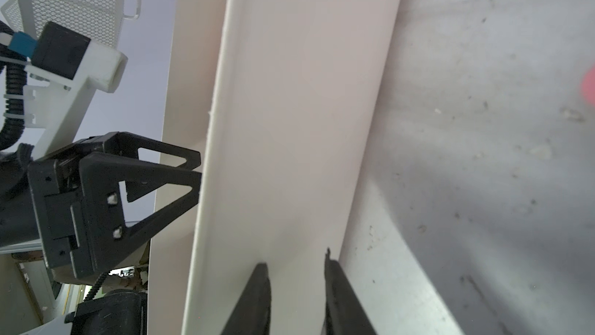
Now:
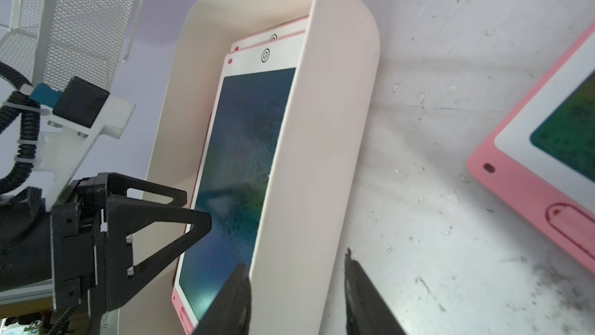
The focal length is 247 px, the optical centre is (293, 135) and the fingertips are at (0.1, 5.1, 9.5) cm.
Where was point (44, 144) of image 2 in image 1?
[33, 99]
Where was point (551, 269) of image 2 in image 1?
out of view
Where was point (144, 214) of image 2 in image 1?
[124, 173]
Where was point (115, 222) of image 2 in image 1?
[90, 181]
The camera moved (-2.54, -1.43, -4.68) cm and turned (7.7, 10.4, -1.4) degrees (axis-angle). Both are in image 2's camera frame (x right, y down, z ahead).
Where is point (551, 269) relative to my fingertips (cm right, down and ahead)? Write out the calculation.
Same point in image 1: out of view, so can't triangulate
Estimated depth ≈ 9.8 cm
Right of the camera ≈ 10.3 cm
Down from the camera ≈ 5.0 cm
Offset = (right, down, depth) − fingertips = (10.3, 5.0, 9.8) − (0.1, 5.1, 9.5) = (10.2, -0.1, 0.3) cm
If I closed now, would that point be between the fingertips? no
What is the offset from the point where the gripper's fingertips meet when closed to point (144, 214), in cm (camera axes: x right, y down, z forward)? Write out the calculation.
Same point in image 1: (124, 173)
Lens distortion: small
Without the rotation = (124, 173) rotated by (-7.7, -10.4, 1.4) degrees = (39, 212)
Parallax in x = 39 − 144 = -105 px
Pixels from centre = 39 − 293 = -254 px
Depth = (focal length × move right − pixels from centre × move ahead) ÷ parallax = (247 × (-2.54) − (-254) × (-4.68)) ÷ (-105) = (-627.38 − 1188.72) ÷ (-105) = -1816.1 ÷ (-105) = 17.3 cm
Right of the camera ≈ -10.5 cm
Down from the camera ≈ 5.2 cm
Offset = (right, down, depth) − fingertips = (-10.5, 5.2, 17.3) − (0.1, 5.1, 9.5) = (-10.6, 0.1, 7.8) cm
If I closed now, would that point be between the fingertips? no
